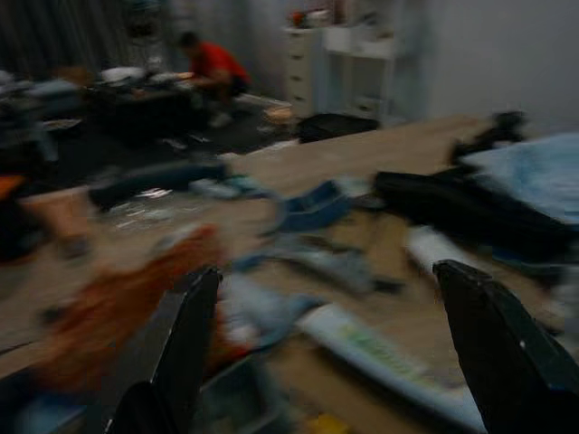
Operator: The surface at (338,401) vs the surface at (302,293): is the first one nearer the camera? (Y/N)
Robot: Y
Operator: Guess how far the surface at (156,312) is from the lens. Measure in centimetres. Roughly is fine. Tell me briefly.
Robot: Maybe 8 centimeters.
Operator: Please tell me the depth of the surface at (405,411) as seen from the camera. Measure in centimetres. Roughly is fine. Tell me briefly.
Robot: 23 centimeters or so.
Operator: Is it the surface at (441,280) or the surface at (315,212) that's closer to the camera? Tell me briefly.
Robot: The surface at (441,280) is closer.
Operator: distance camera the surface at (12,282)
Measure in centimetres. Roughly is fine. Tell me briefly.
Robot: Somewhere near 37 centimeters.
